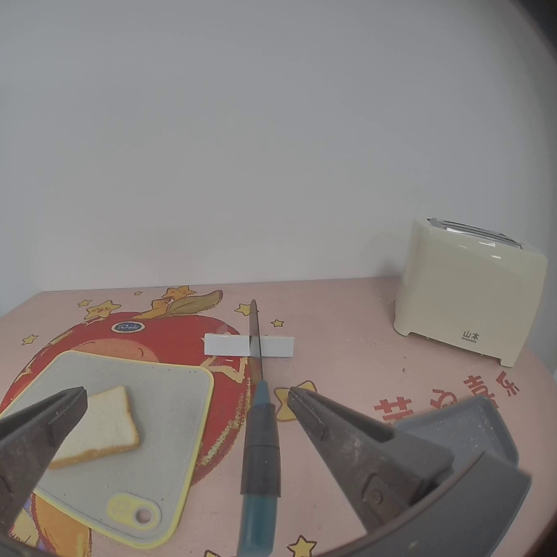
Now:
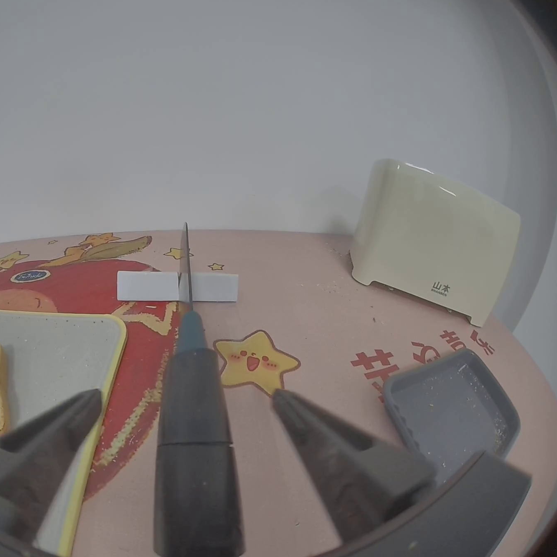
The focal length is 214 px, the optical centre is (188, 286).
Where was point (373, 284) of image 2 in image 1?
[410, 335]
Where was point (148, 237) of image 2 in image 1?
[220, 292]
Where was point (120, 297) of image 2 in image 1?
[206, 352]
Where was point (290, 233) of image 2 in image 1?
[343, 280]
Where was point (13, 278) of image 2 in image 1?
[113, 328]
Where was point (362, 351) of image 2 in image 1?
[385, 398]
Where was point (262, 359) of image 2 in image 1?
hidden
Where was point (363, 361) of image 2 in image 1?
[383, 406]
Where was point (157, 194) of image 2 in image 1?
[226, 254]
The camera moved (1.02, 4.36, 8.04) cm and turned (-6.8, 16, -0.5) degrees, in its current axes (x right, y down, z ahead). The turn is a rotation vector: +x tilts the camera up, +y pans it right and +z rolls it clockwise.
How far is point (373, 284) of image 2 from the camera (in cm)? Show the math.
Same point in image 1: (410, 335)
Lens distortion: too large to triangulate
Estimated depth ≈ 23.0 cm
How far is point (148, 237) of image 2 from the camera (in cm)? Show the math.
Same point in image 1: (220, 292)
Lens distortion: small
With the camera's turn undone = (220, 292) rotated by (6.8, -16, 0.5) degrees = (160, 266)
Shift in y = 266 - 237 = 29 px
Pixels from centre = 266 - 286 = -20 px
Depth = (focal length * move down - pixels from centre * move ahead) / shift = (214 * 4.36 - (-20) * 8.04) / 29 = (933.04 - (-160.8)) / 29 = 1093.84 / 29 = 37.7 cm
